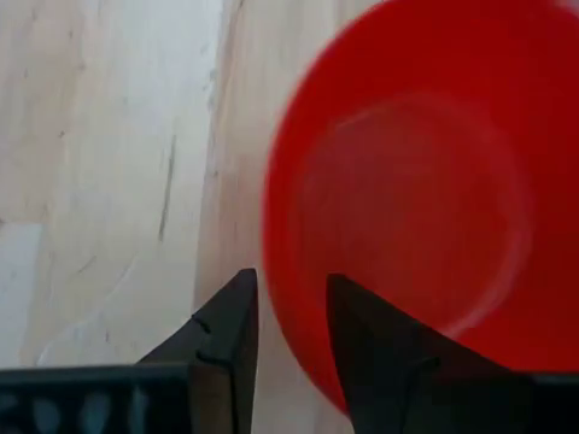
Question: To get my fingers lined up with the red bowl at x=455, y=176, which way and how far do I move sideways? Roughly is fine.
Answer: About 6 centimeters to the right.

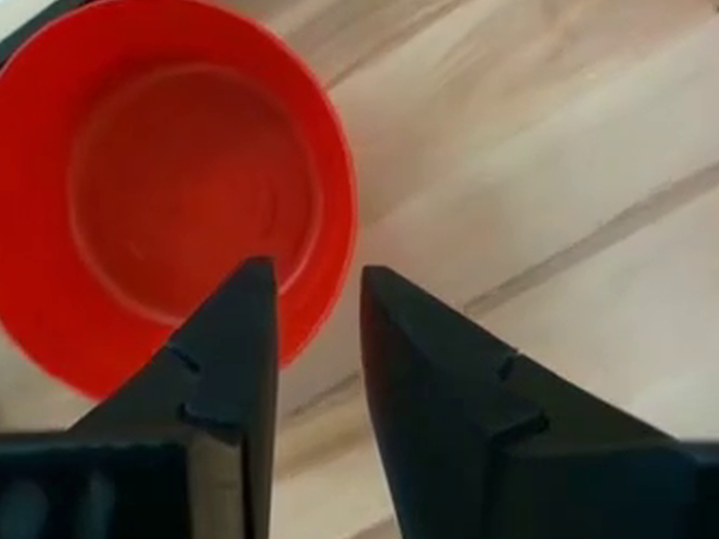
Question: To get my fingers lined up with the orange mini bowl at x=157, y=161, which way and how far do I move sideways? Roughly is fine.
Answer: About 5 centimeters to the left.

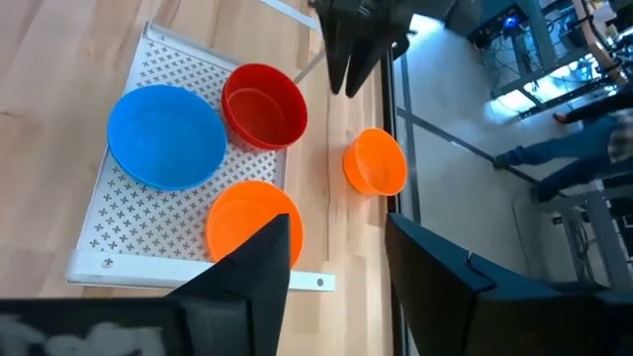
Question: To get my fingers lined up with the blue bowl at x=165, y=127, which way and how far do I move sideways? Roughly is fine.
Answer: About 19 centimeters to the left.

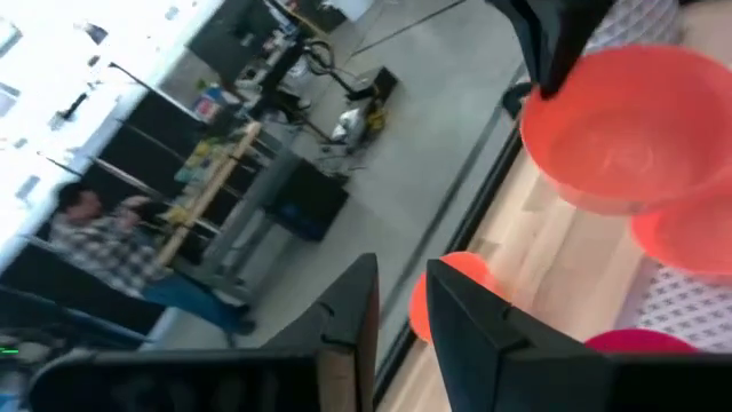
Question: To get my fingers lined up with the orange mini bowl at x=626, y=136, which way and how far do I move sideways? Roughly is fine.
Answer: About 17 centimeters to the right.

